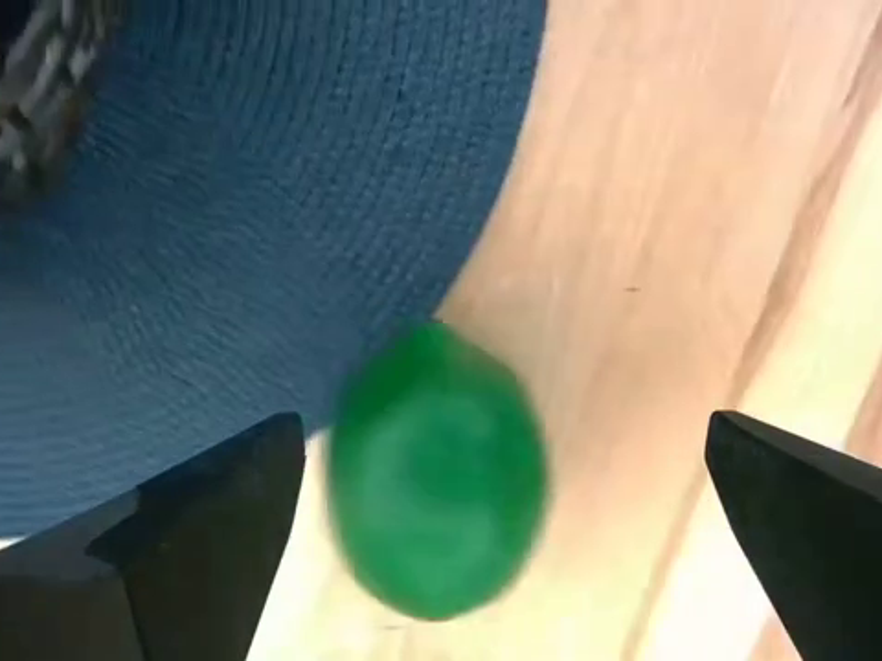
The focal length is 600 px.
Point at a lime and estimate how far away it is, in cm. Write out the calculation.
Pixel: (438, 469)
Opposite edges: (326, 470), (546, 470)
Size in pixels = 546 - 326 = 220 px
Physical size ~ 6.1 cm
Depth = focal length * physical size / size in pixels = 600 * 6.1 / 220 = 16.6 cm
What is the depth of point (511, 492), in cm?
16.0
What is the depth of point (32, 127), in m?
0.10
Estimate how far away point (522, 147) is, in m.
0.19
